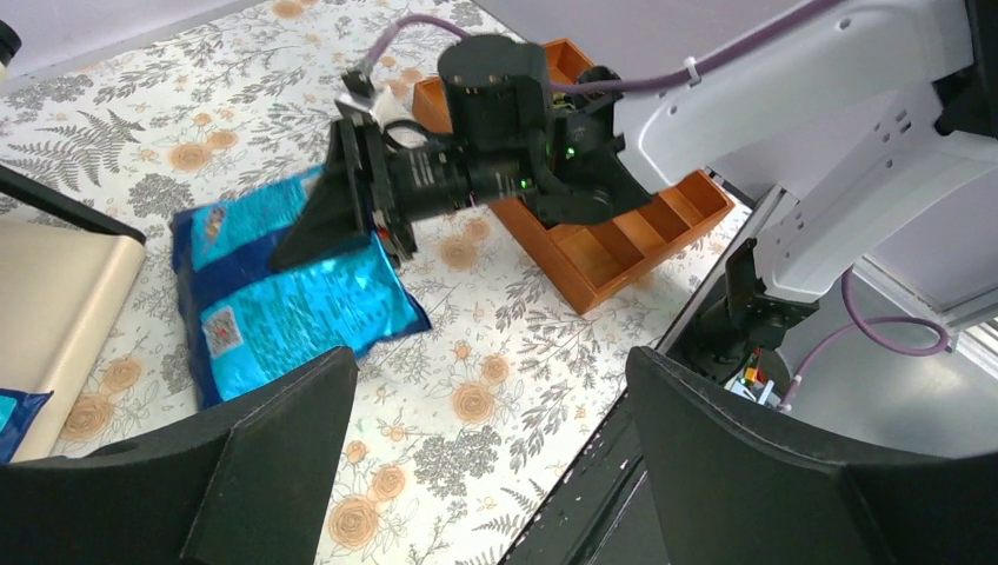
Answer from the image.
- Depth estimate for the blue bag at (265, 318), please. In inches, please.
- About 13.9 inches
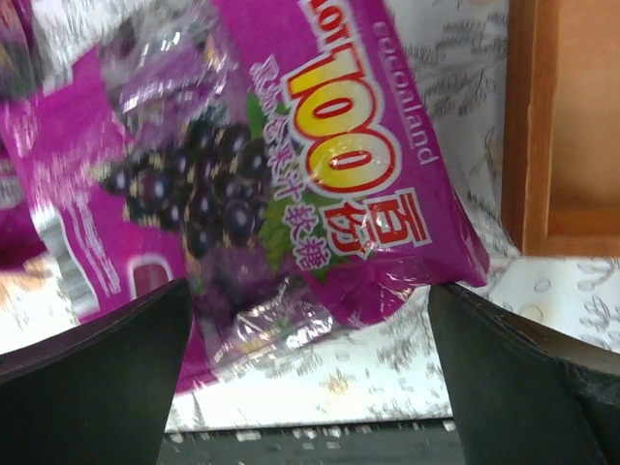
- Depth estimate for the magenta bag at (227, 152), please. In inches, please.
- About 5.5 inches
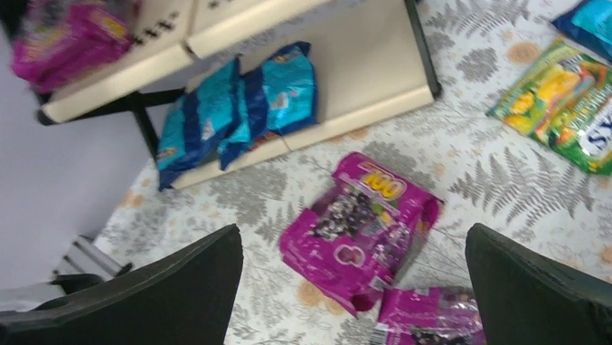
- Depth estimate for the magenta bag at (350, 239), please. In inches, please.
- About 17.4 inches
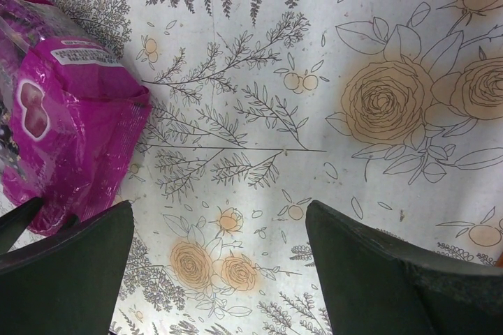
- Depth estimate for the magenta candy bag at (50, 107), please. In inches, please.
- About 7.1 inches
